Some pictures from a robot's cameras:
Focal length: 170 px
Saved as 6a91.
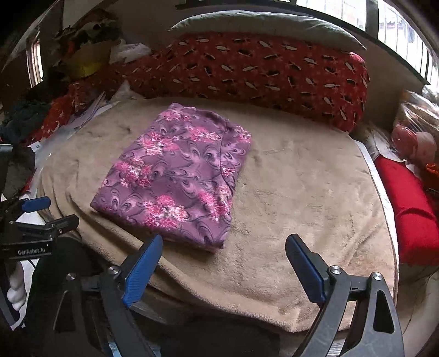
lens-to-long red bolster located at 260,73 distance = 0.469 m
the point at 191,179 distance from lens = 0.245 m
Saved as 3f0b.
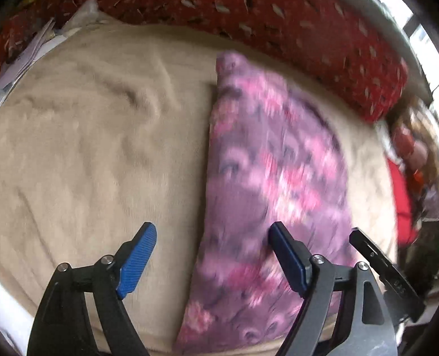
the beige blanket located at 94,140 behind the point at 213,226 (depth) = 0.021 m
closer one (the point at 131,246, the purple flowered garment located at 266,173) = the point at 131,246
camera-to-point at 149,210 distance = 0.137 m
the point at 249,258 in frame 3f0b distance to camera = 0.107 m
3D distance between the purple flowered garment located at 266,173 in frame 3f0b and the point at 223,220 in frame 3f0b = 0.048 m
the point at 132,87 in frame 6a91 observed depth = 0.622 m
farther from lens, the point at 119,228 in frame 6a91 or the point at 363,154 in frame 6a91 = the point at 363,154 in frame 6a91
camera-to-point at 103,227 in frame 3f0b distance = 0.119 m
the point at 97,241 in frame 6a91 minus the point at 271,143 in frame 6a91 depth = -0.164 m
